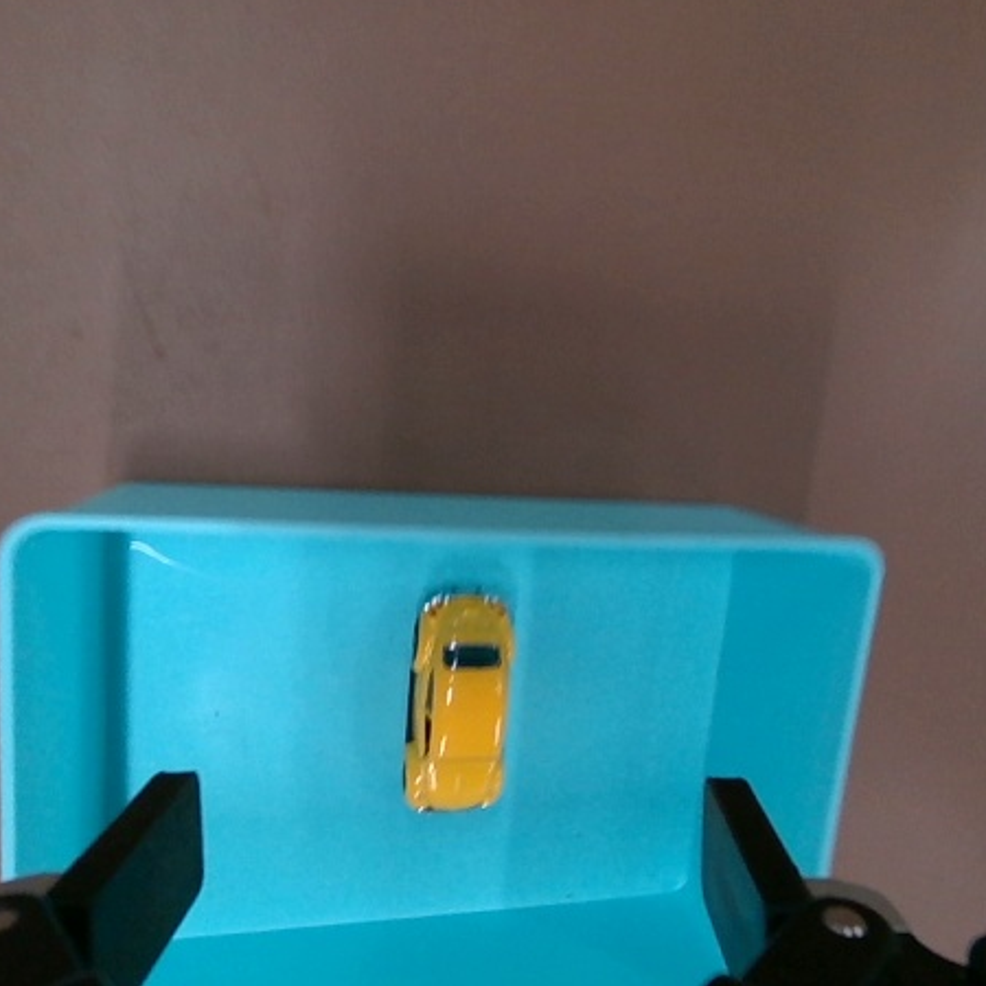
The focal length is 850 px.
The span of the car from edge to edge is 45 millimetres.
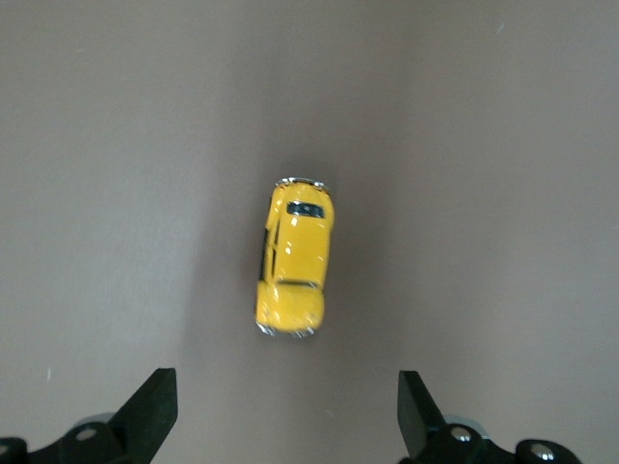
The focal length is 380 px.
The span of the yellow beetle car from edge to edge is 43 millimetres.
